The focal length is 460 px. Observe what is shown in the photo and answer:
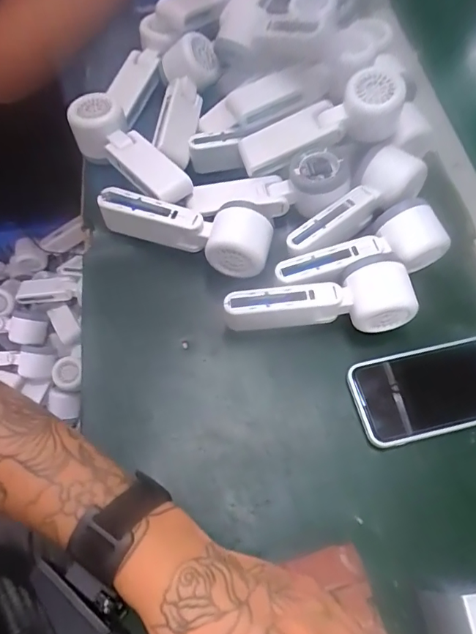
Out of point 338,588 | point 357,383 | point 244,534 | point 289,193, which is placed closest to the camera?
point 338,588

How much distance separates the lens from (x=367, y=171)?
1.431 ft

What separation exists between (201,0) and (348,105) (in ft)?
0.677

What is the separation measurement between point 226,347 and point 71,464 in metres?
0.168

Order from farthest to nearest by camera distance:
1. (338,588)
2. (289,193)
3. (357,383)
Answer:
(289,193) → (357,383) → (338,588)

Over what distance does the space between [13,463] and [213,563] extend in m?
0.137

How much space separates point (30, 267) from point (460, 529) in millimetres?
753

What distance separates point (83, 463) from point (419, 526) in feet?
0.842

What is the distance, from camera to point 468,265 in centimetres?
44.4

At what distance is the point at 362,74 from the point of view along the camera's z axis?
1.389 ft

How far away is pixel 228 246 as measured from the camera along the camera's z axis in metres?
0.395

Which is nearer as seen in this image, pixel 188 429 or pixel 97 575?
pixel 97 575

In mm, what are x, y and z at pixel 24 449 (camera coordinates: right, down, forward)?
(-136, 84, 289)

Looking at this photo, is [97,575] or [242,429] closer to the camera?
[97,575]

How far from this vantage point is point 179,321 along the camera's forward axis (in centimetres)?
41.7

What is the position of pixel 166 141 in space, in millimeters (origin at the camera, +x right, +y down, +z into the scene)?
(-72, -178, 461)

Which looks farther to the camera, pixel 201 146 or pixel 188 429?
pixel 201 146

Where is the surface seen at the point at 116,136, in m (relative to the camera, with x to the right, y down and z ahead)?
(-0.118, -0.176, 0.444)

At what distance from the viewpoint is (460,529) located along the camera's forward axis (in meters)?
0.351

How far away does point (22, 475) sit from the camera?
11.10 inches

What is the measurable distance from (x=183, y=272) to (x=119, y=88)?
0.209 meters

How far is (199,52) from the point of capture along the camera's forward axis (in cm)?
48.2

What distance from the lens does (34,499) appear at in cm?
27.8
